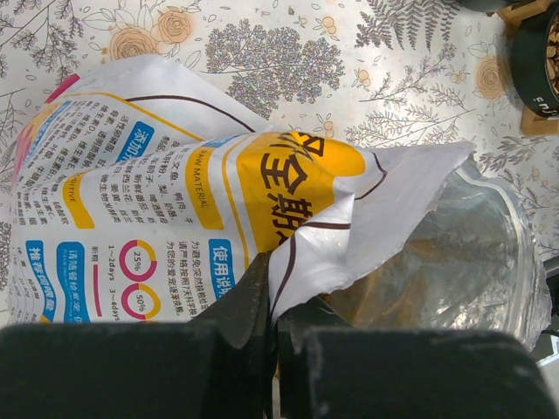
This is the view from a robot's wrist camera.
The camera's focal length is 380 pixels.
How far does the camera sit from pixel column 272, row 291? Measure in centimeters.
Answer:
About 10.2 cm
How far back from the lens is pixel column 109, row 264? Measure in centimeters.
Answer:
About 16.7 cm
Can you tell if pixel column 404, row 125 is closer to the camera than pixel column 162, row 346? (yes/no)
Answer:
No
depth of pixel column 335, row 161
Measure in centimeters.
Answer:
About 14.4 cm
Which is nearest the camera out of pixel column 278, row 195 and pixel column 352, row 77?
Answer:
Pixel column 278, row 195
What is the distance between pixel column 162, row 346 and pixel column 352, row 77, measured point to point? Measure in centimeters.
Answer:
About 37.5 cm
